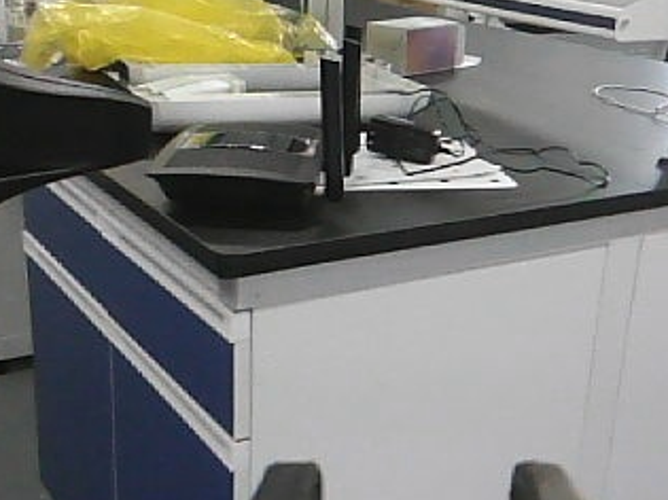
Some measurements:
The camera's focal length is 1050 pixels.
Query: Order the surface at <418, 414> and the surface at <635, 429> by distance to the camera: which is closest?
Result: the surface at <418, 414>
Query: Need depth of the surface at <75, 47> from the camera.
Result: 5.7 ft
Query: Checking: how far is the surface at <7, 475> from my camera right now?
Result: 7.1 ft
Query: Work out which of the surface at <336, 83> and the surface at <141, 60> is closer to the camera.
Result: the surface at <336, 83>
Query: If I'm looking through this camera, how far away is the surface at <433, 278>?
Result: 4.0 ft
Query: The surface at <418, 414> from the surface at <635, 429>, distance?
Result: 1.3 ft
